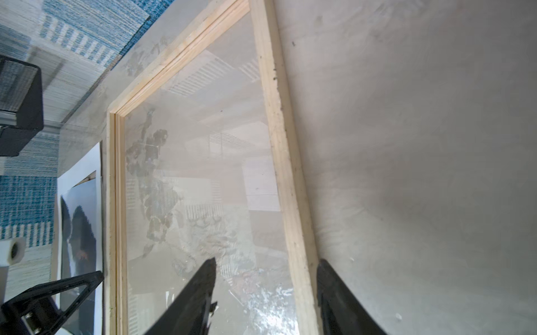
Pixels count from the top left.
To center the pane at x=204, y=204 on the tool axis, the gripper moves 66 mm left and 42 mm down.
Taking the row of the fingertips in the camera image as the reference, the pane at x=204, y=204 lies above it.
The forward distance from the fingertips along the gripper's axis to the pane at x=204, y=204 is 108 mm.
